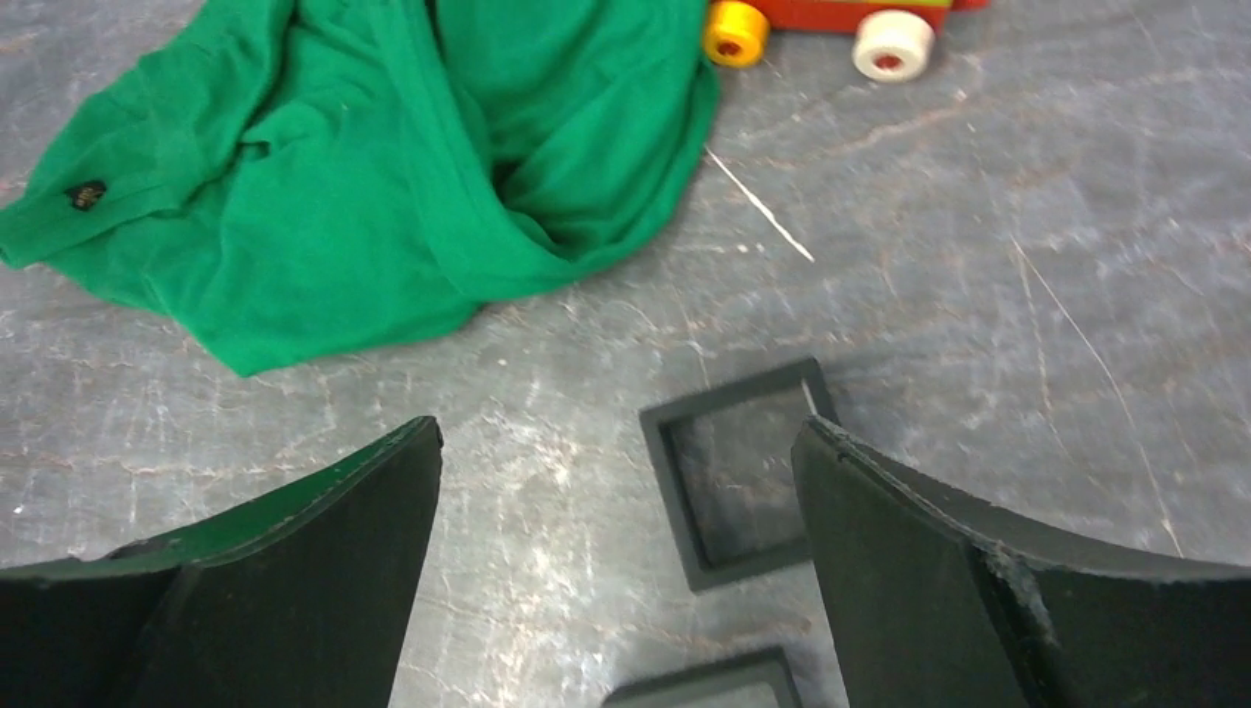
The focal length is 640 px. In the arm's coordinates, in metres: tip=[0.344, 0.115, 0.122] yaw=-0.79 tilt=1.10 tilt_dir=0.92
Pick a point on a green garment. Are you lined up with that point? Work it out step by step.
Green garment: at (379, 162)
Where the gripper would land, going straight down: (689, 450)
Offset right in the picture ≈ -0.130 m
Offset up in the picture ≈ 0.126 m
Picture right, in the arm's axes = (cos(yaw), sin(yaw)) = (cos(-0.79), sin(-0.79)) = (0.704, -0.710)
Picture up, in the arm's axes = (-sin(yaw), cos(yaw)) = (0.710, 0.704)
Move = offset right × picture right + offset up × picture up = -0.130 × (0.704, -0.710) + 0.126 × (0.710, 0.704) = (-0.002, 0.181) m
New position = tip + move = (0.344, 0.115) + (-0.002, 0.181) = (0.342, 0.296) m
Distance to move = √((-0.002)² + 0.181²) = 0.181 m
Lined up (within 0.02 m)? 0.181 ≥ 0.02, so no
